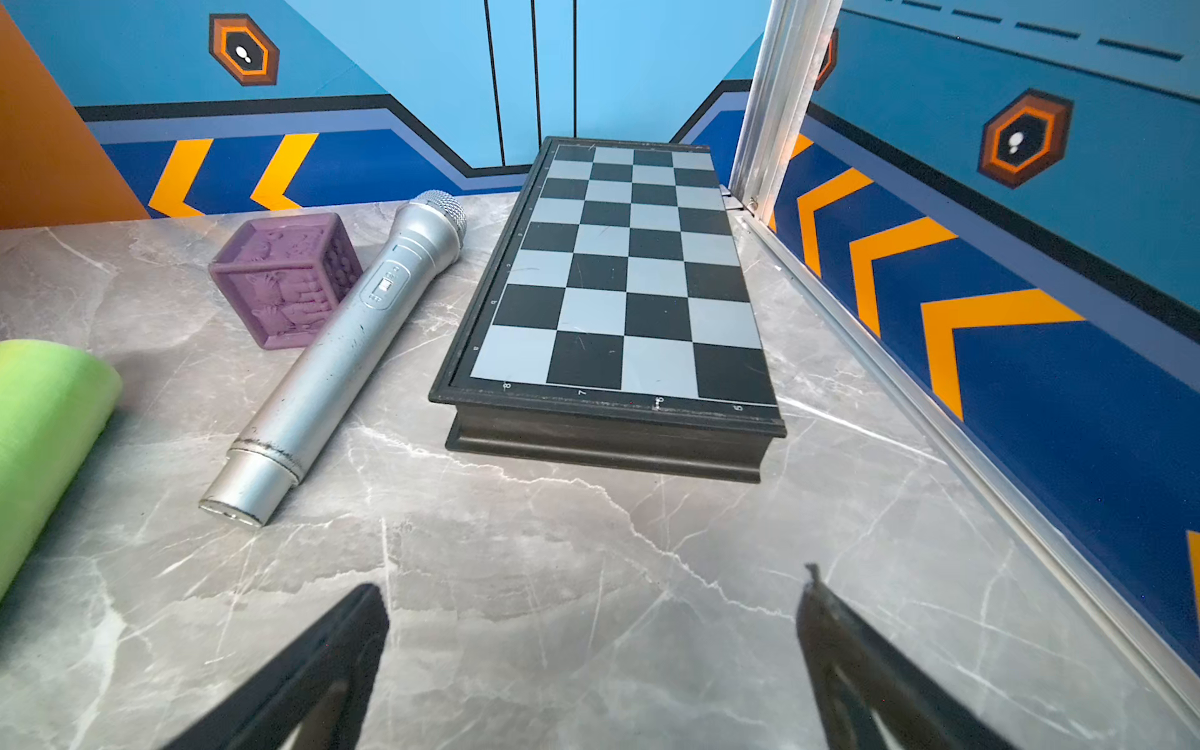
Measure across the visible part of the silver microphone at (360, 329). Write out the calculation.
Physical size ≈ 22.3 cm
Edges: (228, 516), (454, 199)
Size in pixels = √((454 − 228)² + (516 − 199)²) = 389 px
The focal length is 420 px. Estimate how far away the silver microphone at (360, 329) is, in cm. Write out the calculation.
Depth = focal length × physical size / size in pixels = 420 × 22.3 / 389 = 24.1 cm
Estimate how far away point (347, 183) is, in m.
0.399
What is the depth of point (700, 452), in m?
0.204
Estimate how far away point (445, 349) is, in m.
0.265
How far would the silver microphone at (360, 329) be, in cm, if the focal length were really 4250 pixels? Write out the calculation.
Depth = focal length × physical size / size in pixels = 4250 × 22.3 / 389 = 243.6 cm
